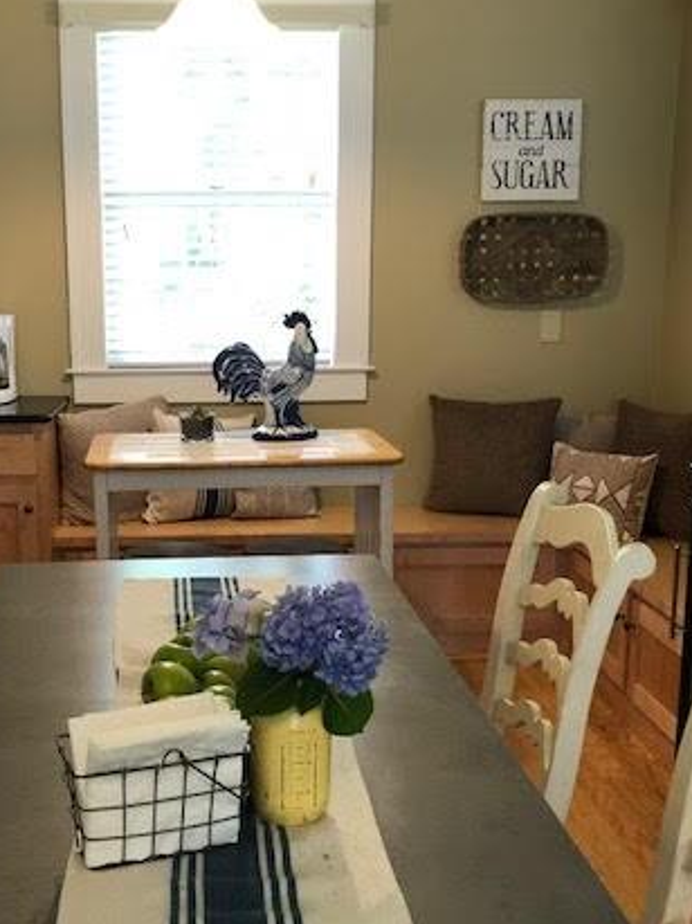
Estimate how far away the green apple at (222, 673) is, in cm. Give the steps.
Edge pixels: (194, 672), (243, 672)
Real size ≈ 5.5 cm
Size in pixels = 243 − 194 = 49 px
Focal length ≈ 1190 px
Depth = focal length × real size ÷ size in pixels = 1190 × 5.5 ÷ 49 = 133.6 cm
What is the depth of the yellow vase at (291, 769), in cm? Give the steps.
Edge pixels: (290, 710), (290, 828)
Real size ≈ 12.2 cm
Size in pixels = 828 − 710 = 118 px
Depth = focal length × real size ÷ size in pixels = 1190 × 12.2 ÷ 118 = 123.0 cm
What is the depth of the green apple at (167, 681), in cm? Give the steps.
Edge pixels: (141, 684), (199, 684)
Real size ≈ 6.5 cm
Size in pixels = 199 − 141 = 58 px
Depth = focal length × real size ÷ size in pixels = 1190 × 6.5 ÷ 58 = 133.4 cm
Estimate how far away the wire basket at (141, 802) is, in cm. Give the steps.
Edge pixels: (69, 802), (245, 803)
Real size ≈ 17.3 cm
Size in pixels = √((245 − 69)² + (803 − 802)²) = 176 px
Depth = focal length × real size ÷ size in pixels = 1190 × 17.3 ÷ 176 = 117.0 cm
